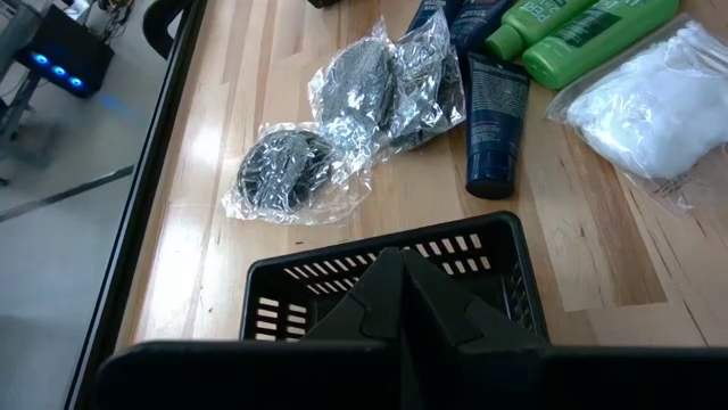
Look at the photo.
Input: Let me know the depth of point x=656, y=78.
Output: 19 centimeters
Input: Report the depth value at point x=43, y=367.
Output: 181 centimeters
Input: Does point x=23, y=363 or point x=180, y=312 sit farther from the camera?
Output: point x=23, y=363
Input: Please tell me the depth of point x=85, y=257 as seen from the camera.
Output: 205 centimeters
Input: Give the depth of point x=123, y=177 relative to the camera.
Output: 223 centimeters
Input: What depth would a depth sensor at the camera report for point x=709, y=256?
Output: 17 centimeters
